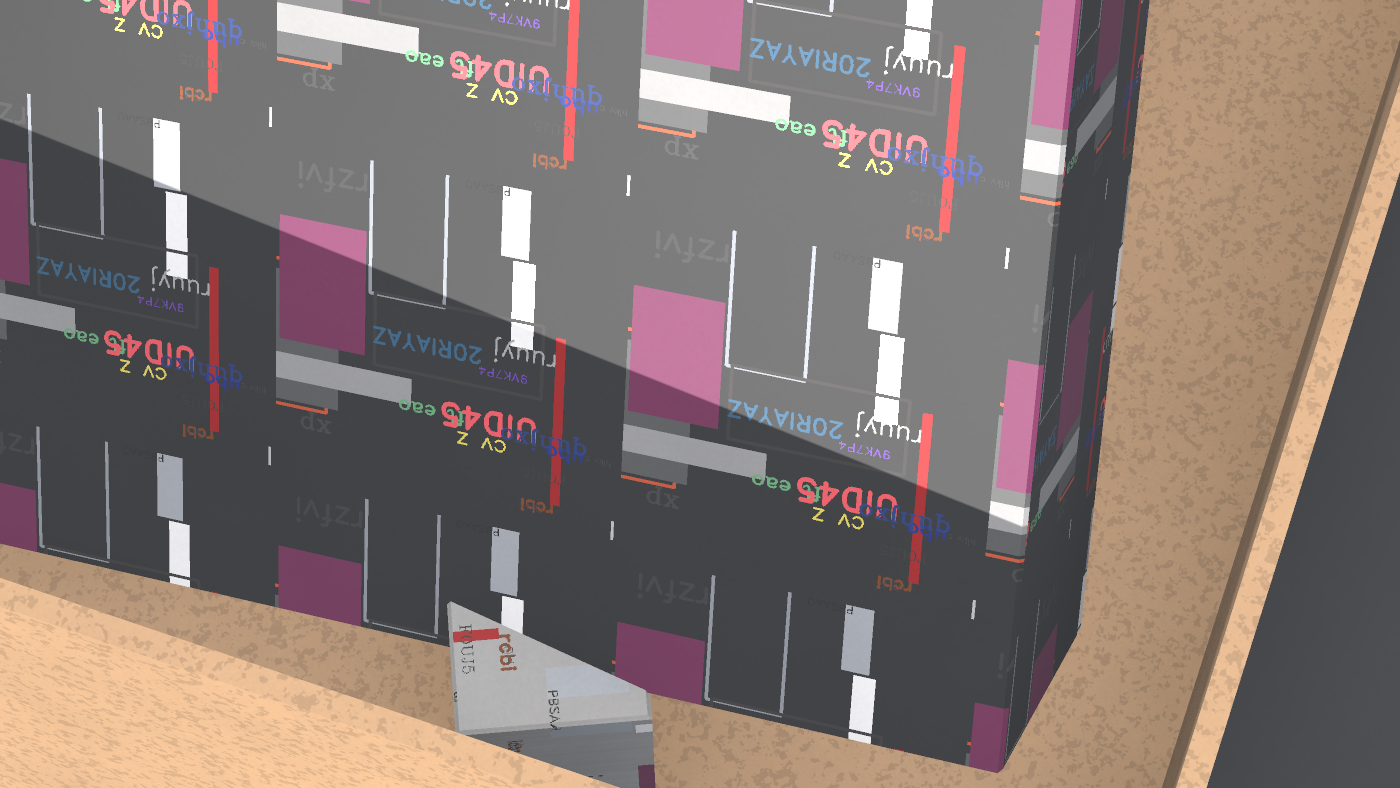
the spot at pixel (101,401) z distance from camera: 0.78 m
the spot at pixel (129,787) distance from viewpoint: 0.77 m
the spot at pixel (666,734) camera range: 0.85 m
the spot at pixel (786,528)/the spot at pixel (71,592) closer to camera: the spot at pixel (786,528)
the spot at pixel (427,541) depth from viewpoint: 0.76 m
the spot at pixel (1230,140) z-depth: 0.90 m
